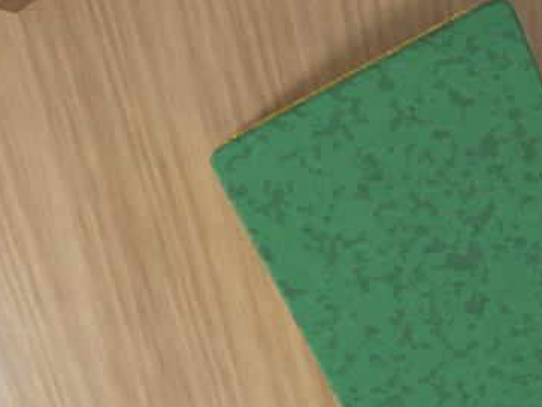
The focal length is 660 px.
Depth to the sponge near (442,260), please. Use centimetres. Number only.
14.8
the depth at the point at (430,6)? Use centimetres. Number only.
16.7
The point at (311,68) is how far from the camera? Use centimetres. Number only.
17.0
